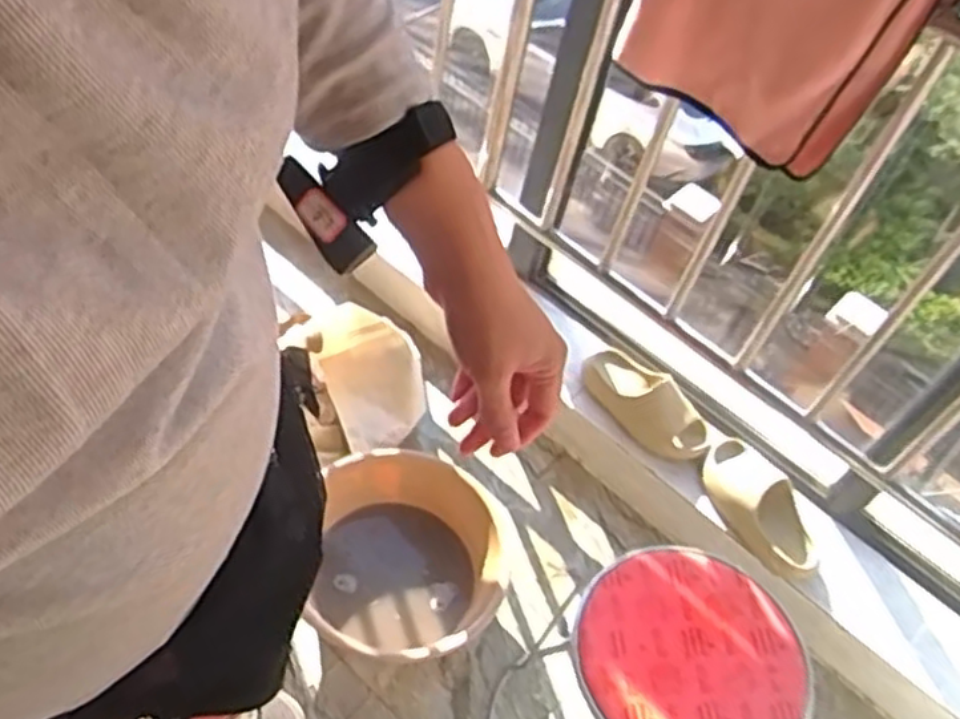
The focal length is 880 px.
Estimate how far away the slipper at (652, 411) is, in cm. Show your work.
Opposite edges: (597, 352), (701, 457)
True span across the line of sight ≈ 27.3 cm
Apparent span = √((701 − 597)² + (457 − 352)²) = 148 px
Distance = focal length × true span / apparent span = 880 × 27.3 / 148 = 162.3 cm
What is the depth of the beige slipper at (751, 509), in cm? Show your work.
Opposite edges: (710, 447), (813, 572)
True span across the line of sight ≈ 27.0 cm
Apparent span = √((813 − 710)² + (572 − 447)²) = 162 px
Distance = focal length × true span / apparent span = 880 × 27.0 / 162 = 146.7 cm
